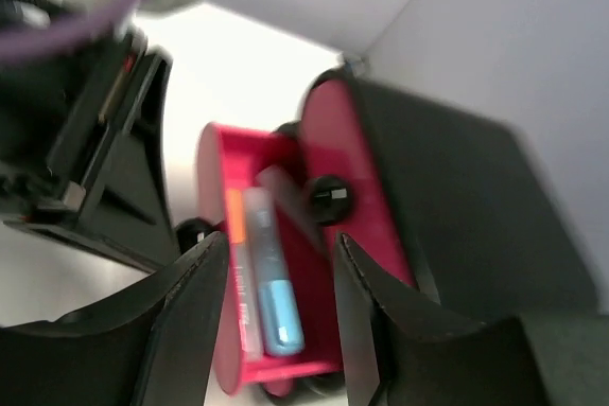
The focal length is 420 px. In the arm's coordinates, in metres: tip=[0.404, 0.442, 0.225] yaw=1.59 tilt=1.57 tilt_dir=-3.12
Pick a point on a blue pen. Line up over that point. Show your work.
Blue pen: pixel (283, 336)
Going straight down, the gripper lands at: (258, 262)
Gap right in the picture ≈ 0.065 m
Gap up in the picture ≈ 0.014 m (measured parallel to the ground, though from here the point appears below the landing spot)
Picture right, in the arm's axes = (cos(yaw), sin(yaw)) = (cos(1.59), sin(1.59)) = (-0.019, 1.000)
Picture up, in the arm's axes = (-sin(yaw), cos(yaw)) = (-1.000, -0.019)
Move = gap right × picture right + gap up × picture up = 0.065 × (-0.019, 1.000) + 0.014 × (-1.000, -0.019) = (-0.015, 0.065) m
Target = tip + move = (0.404, 0.442) + (-0.015, 0.065) = (0.389, 0.507) m
Length of the move = √((-0.015)² + 0.065²) = 0.067 m
Already lined up (within 0.02 m)? 0.067 ≥ 0.02, so no
